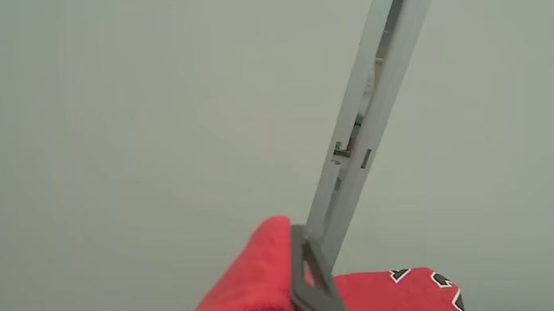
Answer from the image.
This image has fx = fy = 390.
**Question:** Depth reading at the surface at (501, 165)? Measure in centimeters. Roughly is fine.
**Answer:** 71 cm

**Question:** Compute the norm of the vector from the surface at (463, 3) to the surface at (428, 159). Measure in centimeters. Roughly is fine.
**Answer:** 25 cm

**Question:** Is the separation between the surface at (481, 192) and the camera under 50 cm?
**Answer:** no

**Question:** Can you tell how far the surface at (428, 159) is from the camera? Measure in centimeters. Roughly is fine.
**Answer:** 68 cm

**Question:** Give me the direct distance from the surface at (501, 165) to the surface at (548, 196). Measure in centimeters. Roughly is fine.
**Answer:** 14 cm

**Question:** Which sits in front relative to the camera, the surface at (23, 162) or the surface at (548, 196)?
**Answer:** the surface at (23, 162)

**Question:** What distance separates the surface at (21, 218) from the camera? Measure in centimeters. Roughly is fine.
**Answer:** 59 cm

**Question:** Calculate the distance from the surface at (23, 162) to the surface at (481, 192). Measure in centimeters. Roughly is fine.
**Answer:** 77 cm

